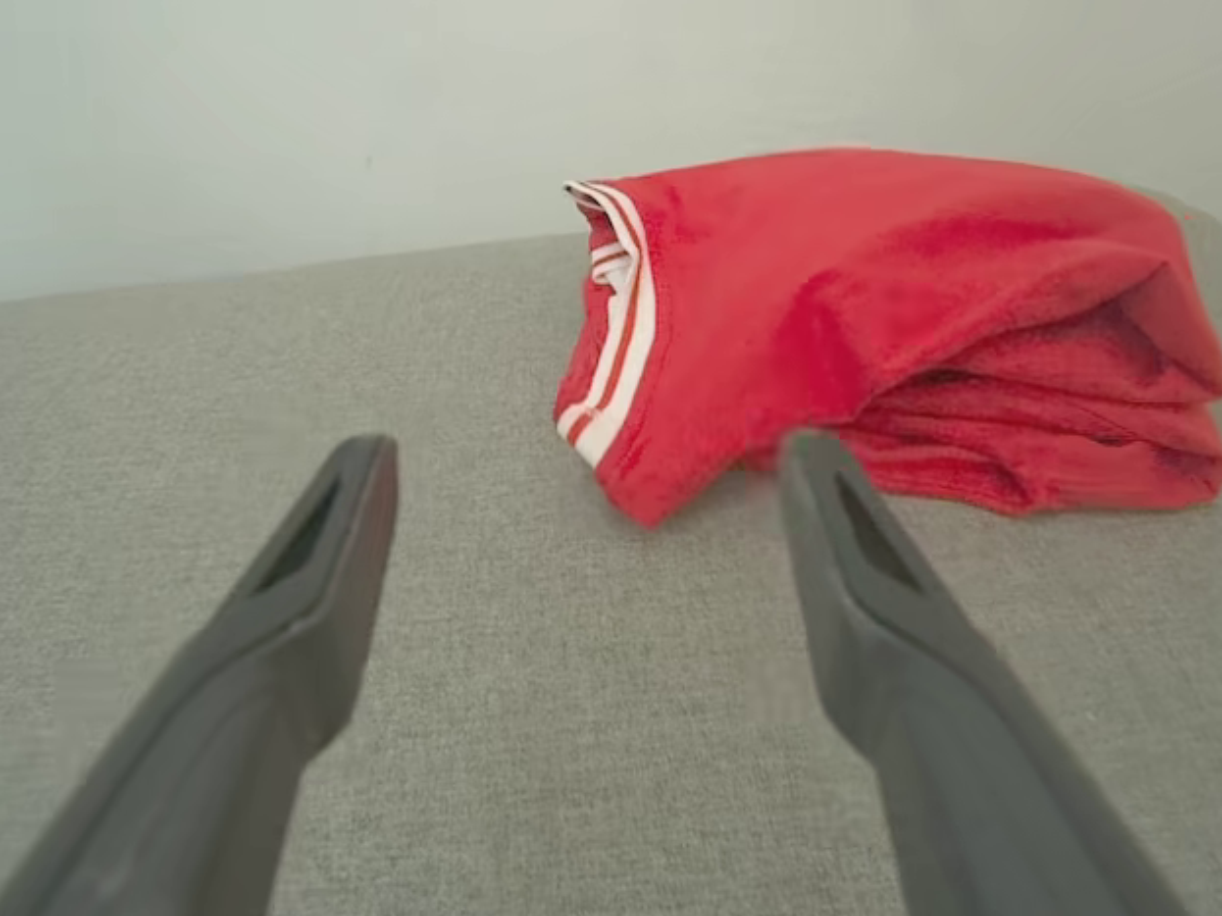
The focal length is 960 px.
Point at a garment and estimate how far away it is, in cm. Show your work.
Position in the image: (938, 305)
Opposite edges: (579, 342), (1208, 322)
Size in pixels = sqrt((1208 - 579)^2 + (342 - 322)^2) = 629 px
Physical size ≈ 19.1 cm
Distance = focal length * physical size / size in pixels = 960 * 19.1 / 629 = 29.2 cm
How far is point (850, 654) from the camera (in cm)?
8.3
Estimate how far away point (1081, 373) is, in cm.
27.0
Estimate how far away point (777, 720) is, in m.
0.227
